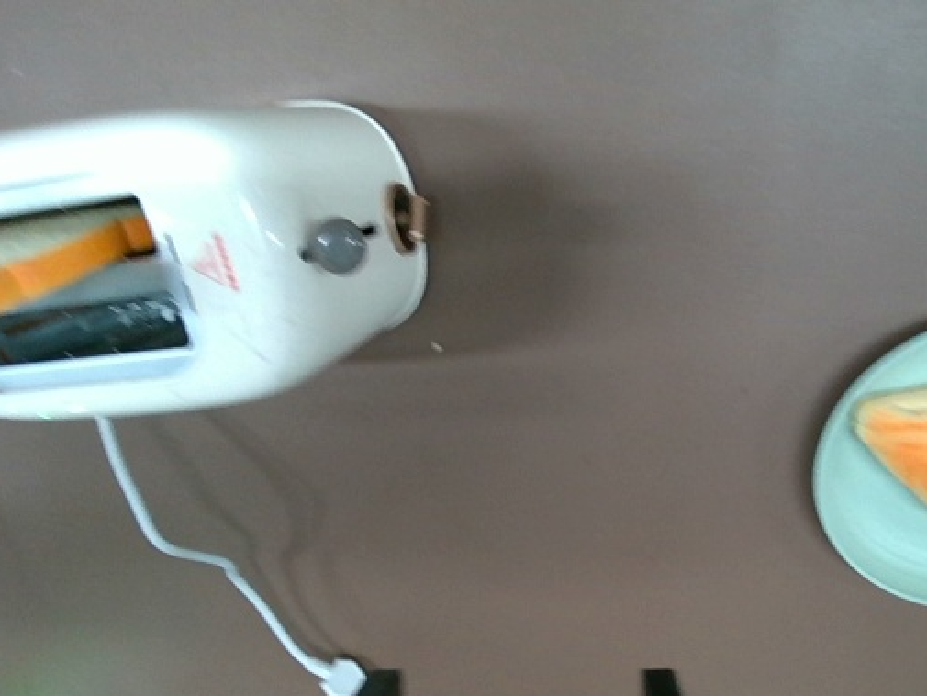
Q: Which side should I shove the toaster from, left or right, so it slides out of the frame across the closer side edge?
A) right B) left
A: A
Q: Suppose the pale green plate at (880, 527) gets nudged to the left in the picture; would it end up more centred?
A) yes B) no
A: A
